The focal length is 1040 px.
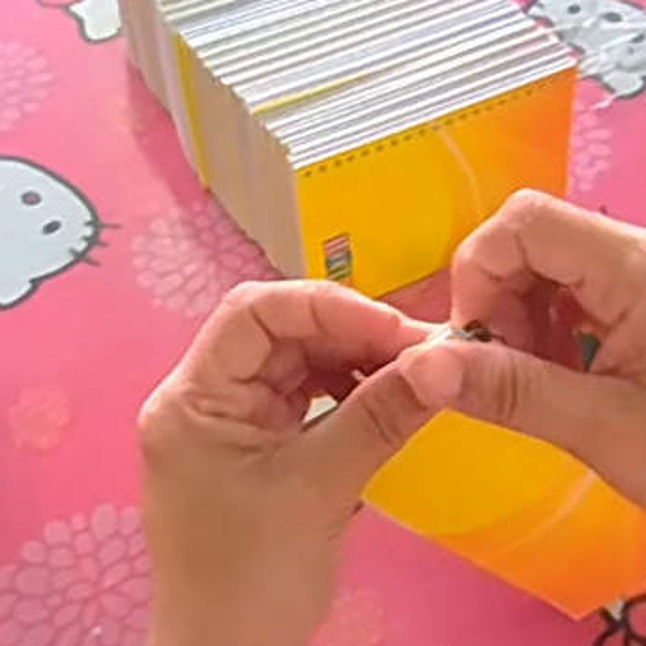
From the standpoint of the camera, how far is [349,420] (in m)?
0.282

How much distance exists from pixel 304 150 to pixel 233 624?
189 millimetres

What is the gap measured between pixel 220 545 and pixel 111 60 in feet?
1.043

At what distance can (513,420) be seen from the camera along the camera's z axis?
0.273 m

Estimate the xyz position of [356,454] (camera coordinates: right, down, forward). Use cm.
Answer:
(0.9, 3.4, 28.0)

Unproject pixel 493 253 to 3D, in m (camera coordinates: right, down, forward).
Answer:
(0.045, -0.019, 0.279)

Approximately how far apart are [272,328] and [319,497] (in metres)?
0.046

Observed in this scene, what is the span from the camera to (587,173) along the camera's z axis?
1.620ft

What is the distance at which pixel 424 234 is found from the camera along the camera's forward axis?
1.446ft

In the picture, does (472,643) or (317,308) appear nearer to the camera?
(317,308)

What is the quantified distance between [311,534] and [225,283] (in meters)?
0.196

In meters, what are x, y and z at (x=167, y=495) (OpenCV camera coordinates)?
(-0.041, 0.044, 0.274)

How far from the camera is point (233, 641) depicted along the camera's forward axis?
0.268 m

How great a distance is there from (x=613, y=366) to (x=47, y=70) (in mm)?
345

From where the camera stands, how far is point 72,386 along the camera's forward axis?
42.4cm

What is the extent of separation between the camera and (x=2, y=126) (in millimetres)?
489

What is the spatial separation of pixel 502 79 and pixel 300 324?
18.3cm

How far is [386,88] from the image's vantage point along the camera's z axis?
1.368ft

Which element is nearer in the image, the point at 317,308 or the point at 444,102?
the point at 317,308

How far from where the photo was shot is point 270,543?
272 millimetres
